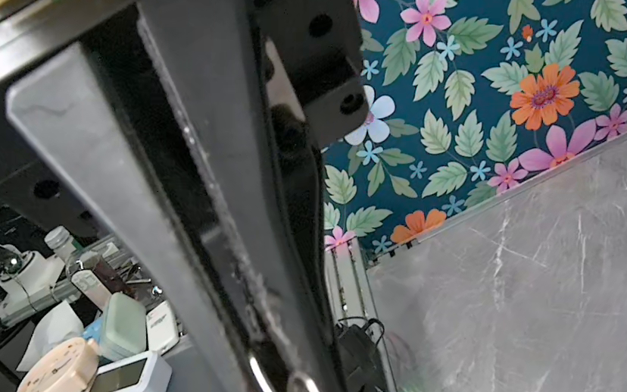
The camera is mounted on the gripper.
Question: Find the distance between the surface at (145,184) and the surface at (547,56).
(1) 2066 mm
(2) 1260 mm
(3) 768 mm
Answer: 3

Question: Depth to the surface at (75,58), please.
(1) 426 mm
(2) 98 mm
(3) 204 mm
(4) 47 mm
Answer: 2

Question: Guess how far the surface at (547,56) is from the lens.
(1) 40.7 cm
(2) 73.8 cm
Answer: 2

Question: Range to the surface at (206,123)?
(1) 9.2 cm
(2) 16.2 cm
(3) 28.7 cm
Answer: 1

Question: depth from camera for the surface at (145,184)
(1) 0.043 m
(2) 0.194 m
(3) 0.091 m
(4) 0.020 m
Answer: 3

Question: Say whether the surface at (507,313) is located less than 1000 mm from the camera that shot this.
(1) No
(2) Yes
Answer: 2

